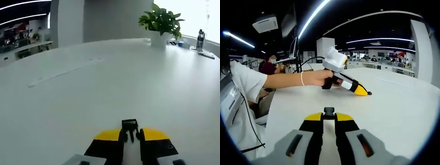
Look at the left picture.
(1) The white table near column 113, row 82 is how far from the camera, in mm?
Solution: 255 millimetres.
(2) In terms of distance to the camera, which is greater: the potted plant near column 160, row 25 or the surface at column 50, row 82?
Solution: The potted plant near column 160, row 25 is further.
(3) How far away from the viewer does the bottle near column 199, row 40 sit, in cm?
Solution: About 80.2 centimetres from the camera.
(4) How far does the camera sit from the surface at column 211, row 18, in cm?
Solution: I'd estimate 113.2 centimetres.
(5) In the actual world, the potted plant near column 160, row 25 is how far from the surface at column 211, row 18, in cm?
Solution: About 174.1 centimetres, straight-line.
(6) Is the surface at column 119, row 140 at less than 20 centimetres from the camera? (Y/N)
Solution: Y.
